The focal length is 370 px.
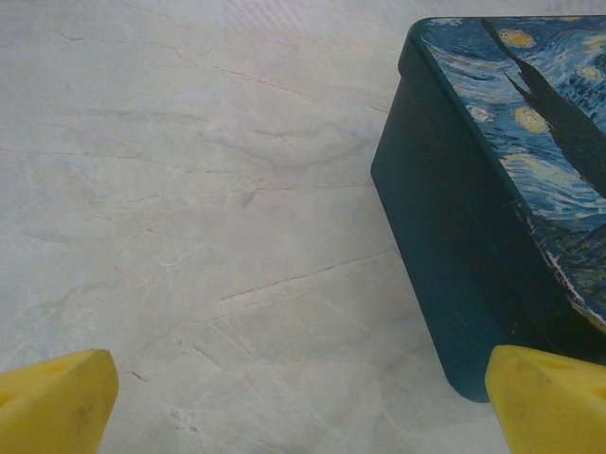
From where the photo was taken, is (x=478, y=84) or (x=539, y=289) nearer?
(x=539, y=289)

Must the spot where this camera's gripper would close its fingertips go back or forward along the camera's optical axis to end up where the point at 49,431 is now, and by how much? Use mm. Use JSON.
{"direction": "back", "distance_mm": 22}

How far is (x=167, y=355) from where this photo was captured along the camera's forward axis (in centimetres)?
13.5

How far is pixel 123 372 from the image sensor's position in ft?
0.43

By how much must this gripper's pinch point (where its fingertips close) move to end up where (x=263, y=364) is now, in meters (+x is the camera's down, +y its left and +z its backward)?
(0.015, 0.013, -0.043)

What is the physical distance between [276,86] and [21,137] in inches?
5.57

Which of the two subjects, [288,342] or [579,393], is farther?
[288,342]

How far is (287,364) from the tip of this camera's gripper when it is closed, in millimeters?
47

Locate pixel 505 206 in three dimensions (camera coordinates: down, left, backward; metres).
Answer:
(-0.006, -0.054, -0.095)

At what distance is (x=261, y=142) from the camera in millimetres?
202

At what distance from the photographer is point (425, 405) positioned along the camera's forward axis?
132 millimetres

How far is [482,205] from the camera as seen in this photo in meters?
0.10

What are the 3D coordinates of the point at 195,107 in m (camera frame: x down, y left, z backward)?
(-0.070, 0.059, -0.214)

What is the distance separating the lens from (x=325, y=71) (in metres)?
0.24

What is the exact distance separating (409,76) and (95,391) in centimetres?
13.8

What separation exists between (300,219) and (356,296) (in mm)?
44

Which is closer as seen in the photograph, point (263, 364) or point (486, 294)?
point (486, 294)

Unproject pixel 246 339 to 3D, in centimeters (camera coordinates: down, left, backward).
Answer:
(4.2, 1.9, -14.1)

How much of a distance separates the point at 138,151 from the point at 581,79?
0.623 feet

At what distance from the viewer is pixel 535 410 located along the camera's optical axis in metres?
0.08

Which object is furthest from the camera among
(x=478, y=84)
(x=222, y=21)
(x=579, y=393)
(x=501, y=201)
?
(x=222, y=21)

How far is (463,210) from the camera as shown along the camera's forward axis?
115 millimetres

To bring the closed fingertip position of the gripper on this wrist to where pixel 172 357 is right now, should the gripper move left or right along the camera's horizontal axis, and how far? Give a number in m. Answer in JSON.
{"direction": "left", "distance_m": 0.046}

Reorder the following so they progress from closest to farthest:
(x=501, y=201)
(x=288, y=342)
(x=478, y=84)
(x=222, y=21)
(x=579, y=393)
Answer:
(x=579, y=393) < (x=501, y=201) < (x=478, y=84) < (x=288, y=342) < (x=222, y=21)

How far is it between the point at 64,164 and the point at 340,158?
139 mm

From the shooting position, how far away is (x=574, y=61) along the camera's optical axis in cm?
13.0
